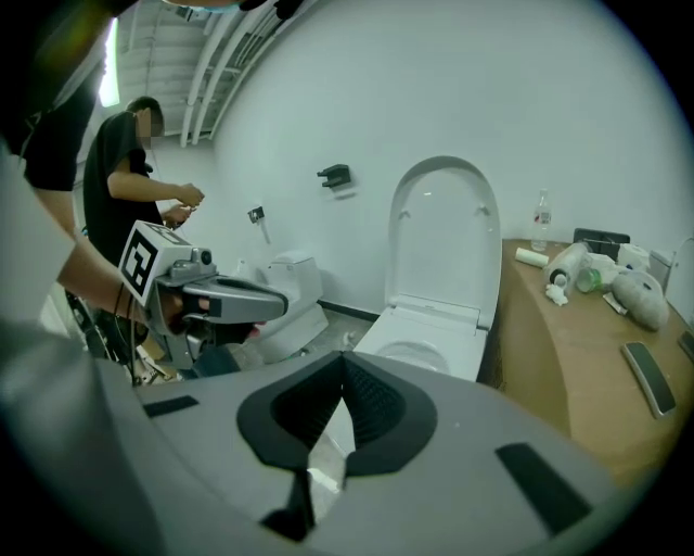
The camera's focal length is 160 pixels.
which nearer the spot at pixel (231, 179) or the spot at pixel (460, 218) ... The spot at pixel (460, 218).
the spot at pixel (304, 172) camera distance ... 1.067 meters.
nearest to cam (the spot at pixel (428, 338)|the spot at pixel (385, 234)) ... The spot at pixel (428, 338).
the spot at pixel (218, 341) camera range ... 0.135 meters.
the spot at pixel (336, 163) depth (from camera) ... 0.892 meters.
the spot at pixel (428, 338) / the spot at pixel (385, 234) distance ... 0.613 meters.
